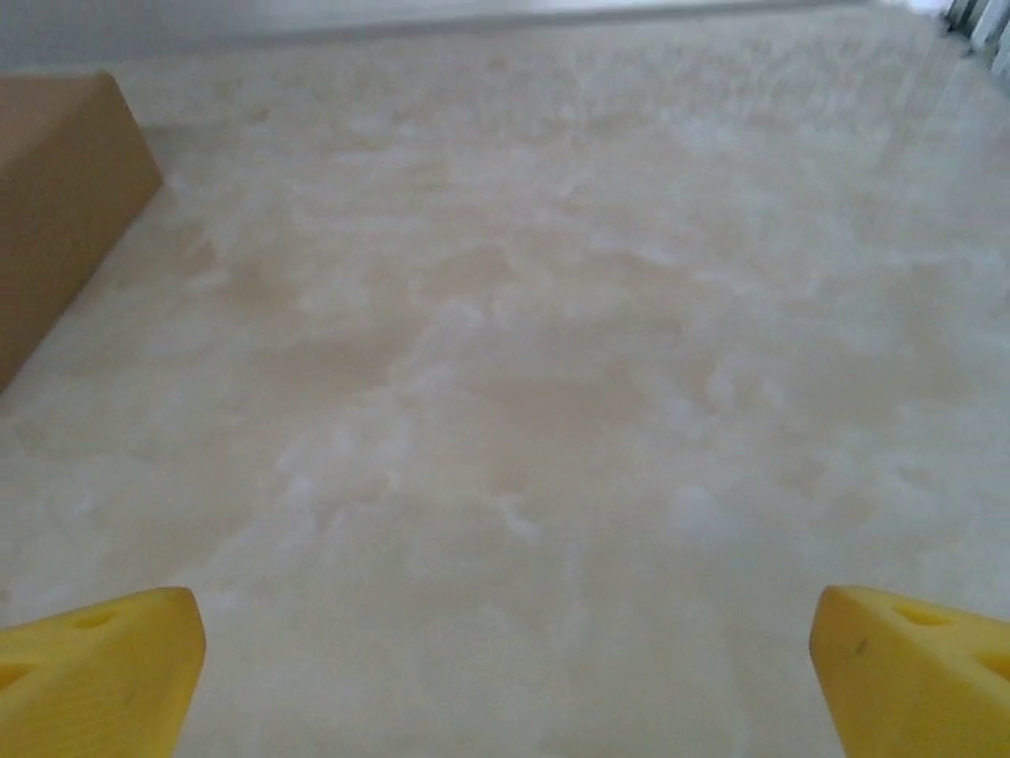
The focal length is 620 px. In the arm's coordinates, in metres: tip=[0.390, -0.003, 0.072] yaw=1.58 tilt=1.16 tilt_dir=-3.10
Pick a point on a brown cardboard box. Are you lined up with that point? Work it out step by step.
Brown cardboard box: at (79, 172)
Spot straight below the gripper: (530, 719)
Offset right in the picture ≈ -0.169 m
Offset up in the picture ≈ 0.190 m
Picture right, in the arm's axes = (cos(yaw), sin(yaw)) = (cos(1.58), sin(1.58)) = (-0.009, 1.000)
Picture up, in the arm's axes = (-sin(yaw), cos(yaw)) = (-1.000, -0.009)
Move = offset right × picture right + offset up × picture up = -0.169 × (-0.009, 1.000) + 0.190 × (-1.000, -0.009) = (-0.188, -0.171) m
New position = tip + move = (0.390, -0.003) + (-0.188, -0.171) = (0.202, -0.174) m
Length of the move = √((-0.188)² + (-0.171)²) = 0.254 m
Lined up (within 0.02 m)? 0.254 ≥ 0.02, so no
